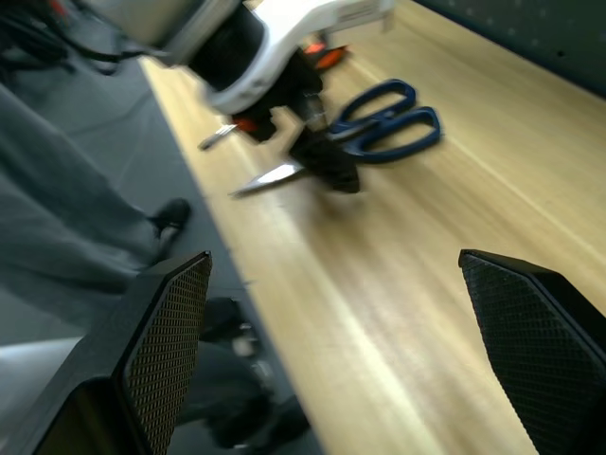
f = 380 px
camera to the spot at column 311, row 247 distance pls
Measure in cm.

It's about 29.6 centimetres away.

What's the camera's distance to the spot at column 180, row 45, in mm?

196 millimetres, roughly.

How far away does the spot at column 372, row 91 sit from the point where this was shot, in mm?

355 millimetres or so.

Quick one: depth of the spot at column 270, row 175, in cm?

Looks like 34.1 centimetres.

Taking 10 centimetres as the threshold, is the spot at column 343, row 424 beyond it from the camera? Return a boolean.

true

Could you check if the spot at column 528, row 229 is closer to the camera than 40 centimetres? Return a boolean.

true

